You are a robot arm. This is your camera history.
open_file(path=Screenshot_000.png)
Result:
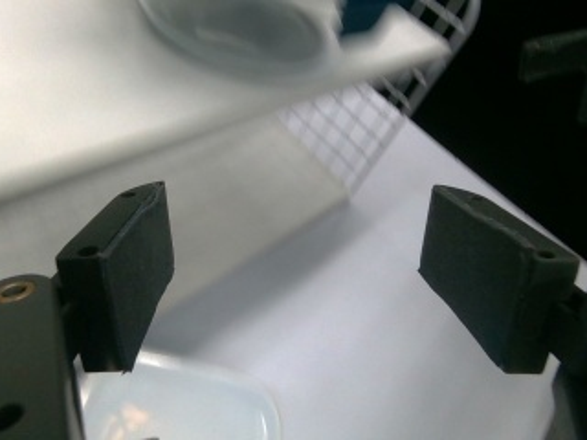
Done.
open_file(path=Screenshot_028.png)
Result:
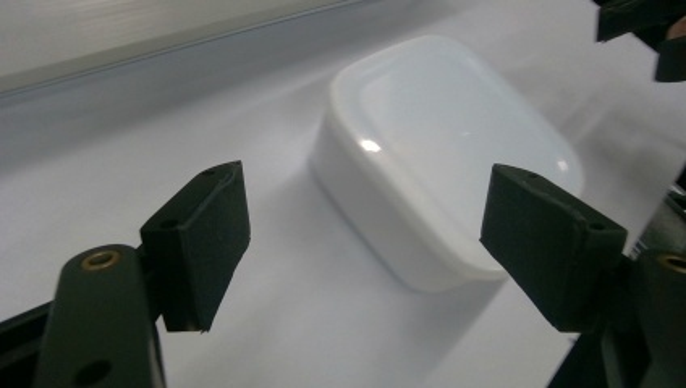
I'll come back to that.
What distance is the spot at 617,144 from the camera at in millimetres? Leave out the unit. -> 331
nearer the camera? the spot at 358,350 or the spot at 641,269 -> spot at 641,269
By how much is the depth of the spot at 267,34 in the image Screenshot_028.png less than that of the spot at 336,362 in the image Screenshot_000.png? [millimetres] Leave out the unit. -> 93
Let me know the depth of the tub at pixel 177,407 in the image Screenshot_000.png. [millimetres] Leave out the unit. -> 227
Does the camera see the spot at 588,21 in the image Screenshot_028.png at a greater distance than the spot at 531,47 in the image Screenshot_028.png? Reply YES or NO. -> YES
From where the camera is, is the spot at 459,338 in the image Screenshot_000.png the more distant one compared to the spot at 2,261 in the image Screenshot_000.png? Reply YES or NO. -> YES
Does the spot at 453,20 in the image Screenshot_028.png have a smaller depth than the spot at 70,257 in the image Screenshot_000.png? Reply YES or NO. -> NO
